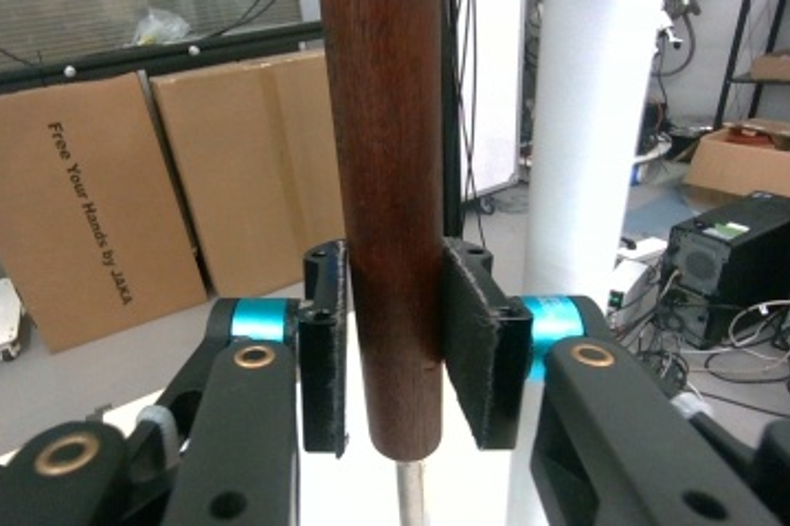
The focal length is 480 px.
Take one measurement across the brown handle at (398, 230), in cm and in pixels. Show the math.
Physical size ≈ 1.7 cm
Edge pixels: (347, 230), (439, 230)
Apparent size = 439 - 347 = 92 px
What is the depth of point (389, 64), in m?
0.075
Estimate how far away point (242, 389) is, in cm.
6.2
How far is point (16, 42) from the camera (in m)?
2.037
